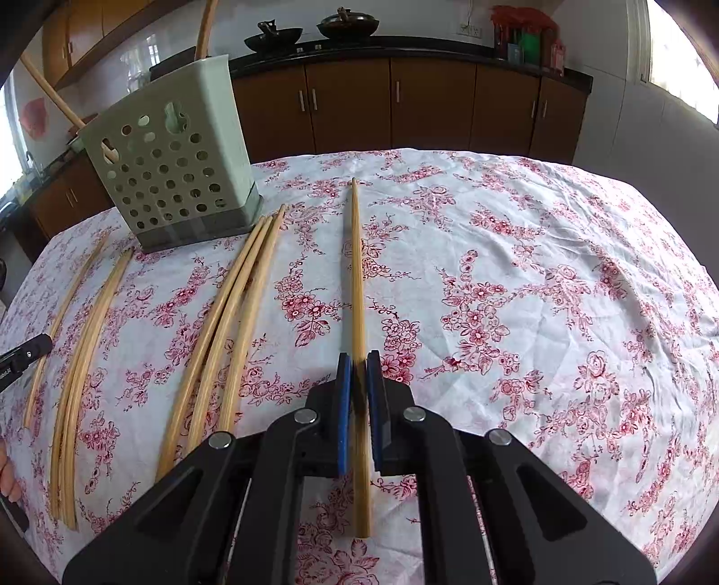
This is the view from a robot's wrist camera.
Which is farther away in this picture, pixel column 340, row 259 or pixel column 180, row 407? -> Pixel column 340, row 259.
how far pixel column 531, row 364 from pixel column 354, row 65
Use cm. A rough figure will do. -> 131 cm.
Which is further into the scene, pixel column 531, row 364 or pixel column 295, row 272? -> Pixel column 295, row 272.
